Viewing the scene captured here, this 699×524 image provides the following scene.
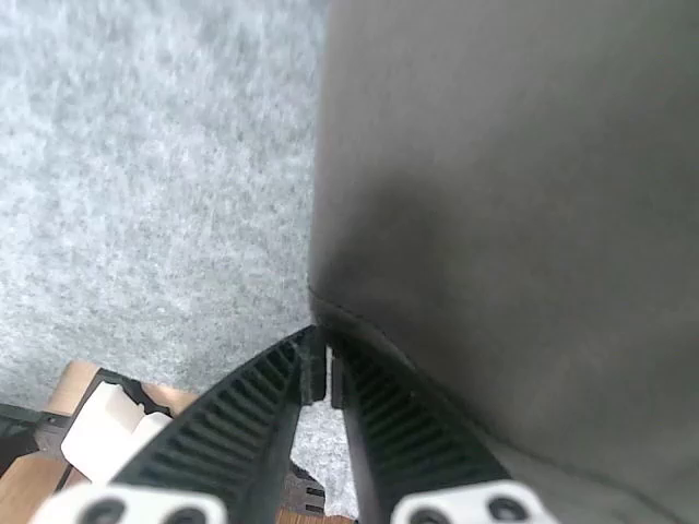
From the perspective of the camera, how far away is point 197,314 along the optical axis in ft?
0.64

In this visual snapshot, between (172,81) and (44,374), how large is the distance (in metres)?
0.18

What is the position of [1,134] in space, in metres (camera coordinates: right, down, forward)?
(-0.120, -0.043, 0.165)

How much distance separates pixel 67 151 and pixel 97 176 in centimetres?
1.2

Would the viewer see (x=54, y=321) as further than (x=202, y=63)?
Yes

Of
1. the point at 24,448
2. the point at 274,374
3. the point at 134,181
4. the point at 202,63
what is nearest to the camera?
the point at 274,374

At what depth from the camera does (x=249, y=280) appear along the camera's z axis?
0.18m

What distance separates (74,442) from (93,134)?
16.1 cm

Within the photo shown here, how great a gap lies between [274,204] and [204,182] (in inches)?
0.94

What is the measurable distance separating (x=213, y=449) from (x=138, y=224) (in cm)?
11.3

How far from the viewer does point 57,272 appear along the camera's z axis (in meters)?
0.20

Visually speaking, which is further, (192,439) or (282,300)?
(282,300)

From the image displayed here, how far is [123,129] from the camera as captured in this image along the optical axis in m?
0.16

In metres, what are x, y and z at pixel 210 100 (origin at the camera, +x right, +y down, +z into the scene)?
(-0.044, -0.048, 0.146)

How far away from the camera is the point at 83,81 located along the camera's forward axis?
149mm

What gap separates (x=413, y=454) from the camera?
0.09m

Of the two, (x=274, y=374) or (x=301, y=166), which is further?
(x=301, y=166)

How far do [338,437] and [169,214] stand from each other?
0.13m

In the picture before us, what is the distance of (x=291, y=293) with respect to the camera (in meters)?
0.18

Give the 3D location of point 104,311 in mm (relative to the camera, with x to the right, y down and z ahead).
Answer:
(-106, 20, 204)

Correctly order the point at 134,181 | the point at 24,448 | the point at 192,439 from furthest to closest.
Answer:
1. the point at 24,448
2. the point at 134,181
3. the point at 192,439

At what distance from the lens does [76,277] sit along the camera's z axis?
0.20 m

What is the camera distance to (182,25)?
135 millimetres
